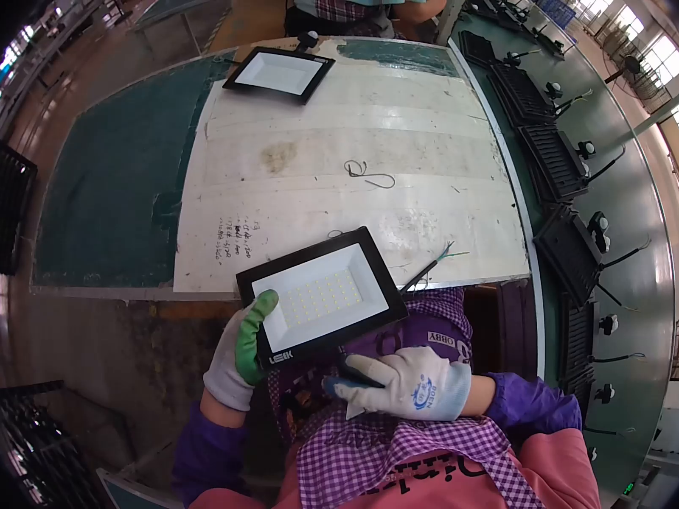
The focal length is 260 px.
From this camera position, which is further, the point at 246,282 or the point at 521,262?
the point at 521,262

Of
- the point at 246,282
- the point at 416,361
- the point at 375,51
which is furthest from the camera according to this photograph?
the point at 375,51

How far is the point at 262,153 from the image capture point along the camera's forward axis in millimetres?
387

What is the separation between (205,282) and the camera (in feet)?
1.10

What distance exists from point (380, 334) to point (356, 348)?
4.9 cm

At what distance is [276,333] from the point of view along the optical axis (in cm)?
30.0

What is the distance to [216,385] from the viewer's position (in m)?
0.24

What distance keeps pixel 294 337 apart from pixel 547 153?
1.922 feet

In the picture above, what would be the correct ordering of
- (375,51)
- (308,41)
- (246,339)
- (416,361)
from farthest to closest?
1. (375,51)
2. (308,41)
3. (246,339)
4. (416,361)

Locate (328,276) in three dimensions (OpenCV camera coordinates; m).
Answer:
(-0.014, 0.027, 0.334)

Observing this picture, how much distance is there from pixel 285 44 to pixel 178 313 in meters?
1.14

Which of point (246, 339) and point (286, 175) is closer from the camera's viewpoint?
point (246, 339)

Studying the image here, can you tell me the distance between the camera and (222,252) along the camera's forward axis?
0.35 m

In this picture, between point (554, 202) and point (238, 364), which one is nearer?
point (238, 364)

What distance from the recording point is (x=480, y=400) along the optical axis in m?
0.24

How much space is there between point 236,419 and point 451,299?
1.420ft

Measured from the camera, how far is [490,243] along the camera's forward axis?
1.201ft

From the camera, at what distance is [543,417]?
0.21m

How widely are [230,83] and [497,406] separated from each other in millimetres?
667

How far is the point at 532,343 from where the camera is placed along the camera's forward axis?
1.191ft

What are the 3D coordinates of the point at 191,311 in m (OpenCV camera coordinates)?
(-0.672, 0.254, 1.030)

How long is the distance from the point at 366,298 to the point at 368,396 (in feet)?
0.41

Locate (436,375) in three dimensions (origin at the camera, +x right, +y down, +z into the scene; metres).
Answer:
(0.098, 0.123, 0.234)
